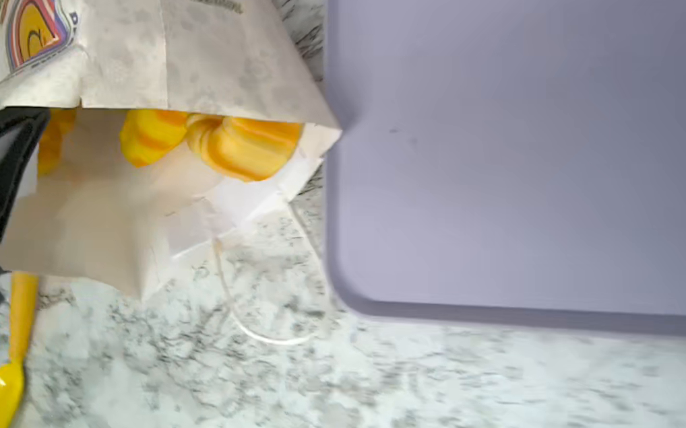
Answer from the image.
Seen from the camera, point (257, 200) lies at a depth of 13.1 in.
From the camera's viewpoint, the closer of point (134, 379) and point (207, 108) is point (207, 108).
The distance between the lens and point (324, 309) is 11.8 in.
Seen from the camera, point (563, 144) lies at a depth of 9.6 in.
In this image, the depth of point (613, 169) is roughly 9.2 in.
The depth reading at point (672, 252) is 8.7 in.
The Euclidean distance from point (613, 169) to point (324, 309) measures 6.9 in.
